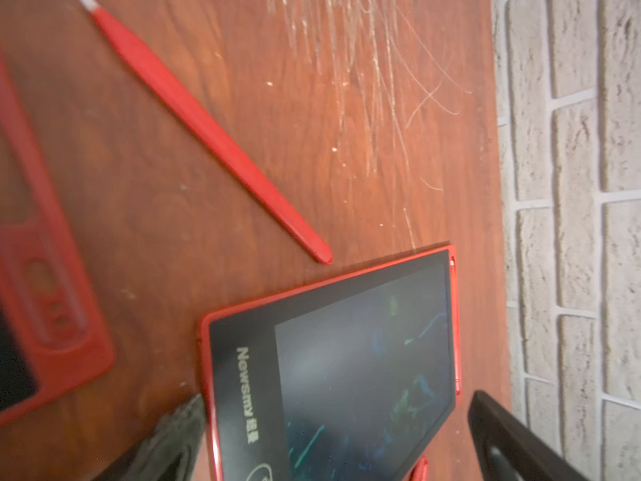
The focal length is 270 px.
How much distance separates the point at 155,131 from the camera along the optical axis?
88 mm

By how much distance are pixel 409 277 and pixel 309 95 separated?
0.124 meters

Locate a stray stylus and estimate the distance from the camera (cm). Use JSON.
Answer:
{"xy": [210, 133], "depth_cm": 9.7}

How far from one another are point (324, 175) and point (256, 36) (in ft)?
0.193

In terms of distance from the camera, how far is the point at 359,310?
14.9 centimetres

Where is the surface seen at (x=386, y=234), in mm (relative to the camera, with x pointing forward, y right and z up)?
(169, 42, 3)

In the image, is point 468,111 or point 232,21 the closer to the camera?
point 232,21

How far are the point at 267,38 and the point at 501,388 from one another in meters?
0.440

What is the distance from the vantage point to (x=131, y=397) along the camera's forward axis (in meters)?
0.083

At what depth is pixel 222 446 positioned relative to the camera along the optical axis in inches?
3.87

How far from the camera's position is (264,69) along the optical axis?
114 mm

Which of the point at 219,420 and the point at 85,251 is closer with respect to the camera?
the point at 85,251

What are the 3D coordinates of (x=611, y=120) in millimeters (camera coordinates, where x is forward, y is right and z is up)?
(287, 333, 129)

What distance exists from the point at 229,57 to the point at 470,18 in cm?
29.1

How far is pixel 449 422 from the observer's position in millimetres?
229

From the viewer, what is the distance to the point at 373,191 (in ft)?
0.527

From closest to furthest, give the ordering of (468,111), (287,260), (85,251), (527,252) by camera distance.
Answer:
(85,251) → (287,260) → (468,111) → (527,252)

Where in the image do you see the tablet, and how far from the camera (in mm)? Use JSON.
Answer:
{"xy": [335, 366], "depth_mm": 135}

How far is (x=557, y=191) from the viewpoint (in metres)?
0.332
